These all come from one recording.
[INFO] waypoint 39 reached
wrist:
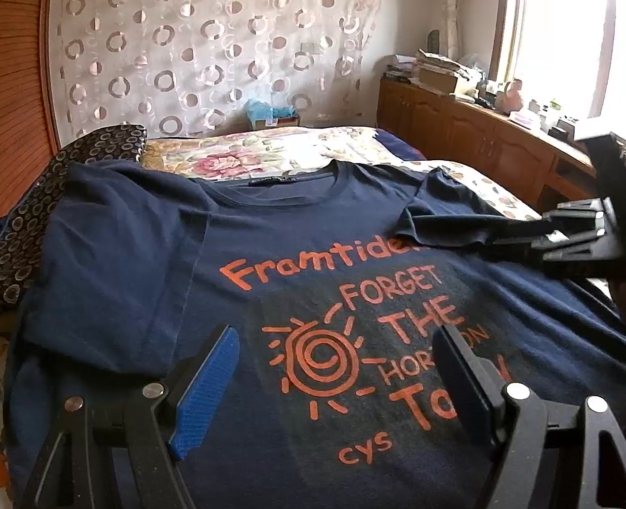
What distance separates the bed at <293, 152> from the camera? 1.128 m.
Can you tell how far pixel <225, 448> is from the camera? 0.135 m.
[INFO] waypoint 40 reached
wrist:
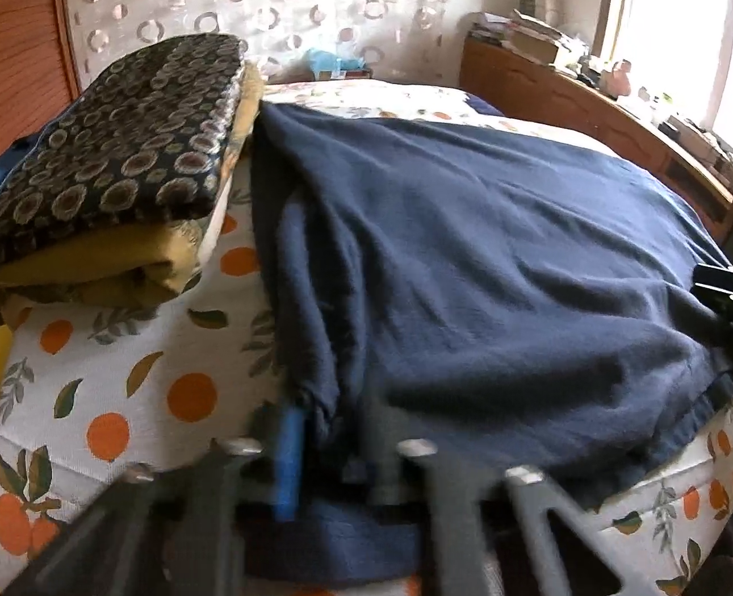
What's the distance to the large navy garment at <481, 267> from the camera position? 0.169 m.
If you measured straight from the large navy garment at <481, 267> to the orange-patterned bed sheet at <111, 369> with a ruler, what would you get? 0.177 m.
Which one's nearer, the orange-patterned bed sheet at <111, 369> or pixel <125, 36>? The orange-patterned bed sheet at <111, 369>.
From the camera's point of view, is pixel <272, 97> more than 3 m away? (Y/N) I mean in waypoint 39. N.
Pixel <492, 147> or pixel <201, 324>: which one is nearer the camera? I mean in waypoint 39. Pixel <201, 324>.
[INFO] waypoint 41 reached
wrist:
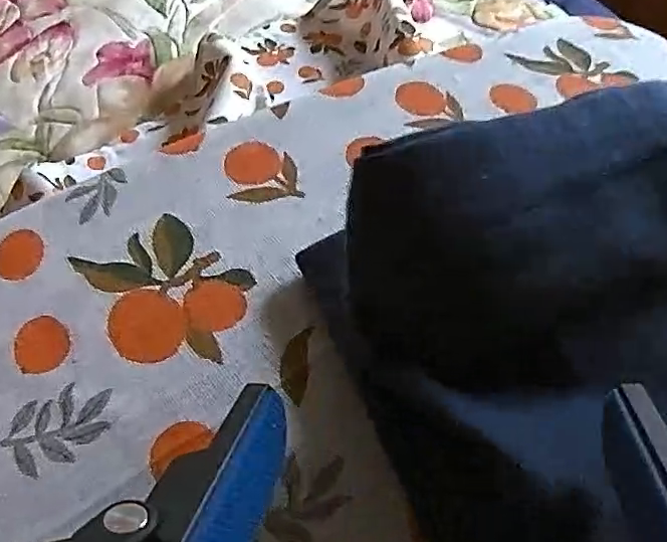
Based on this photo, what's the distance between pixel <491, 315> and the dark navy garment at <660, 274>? 0.052 m.
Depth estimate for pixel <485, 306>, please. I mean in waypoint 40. 0.155 m.
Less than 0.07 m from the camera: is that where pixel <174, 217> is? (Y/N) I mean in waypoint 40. N.
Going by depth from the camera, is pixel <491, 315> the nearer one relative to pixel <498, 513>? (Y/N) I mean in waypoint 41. N.
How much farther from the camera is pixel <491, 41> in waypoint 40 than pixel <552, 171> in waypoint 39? 0.540 m.
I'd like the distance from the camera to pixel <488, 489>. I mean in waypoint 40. 0.067 m.
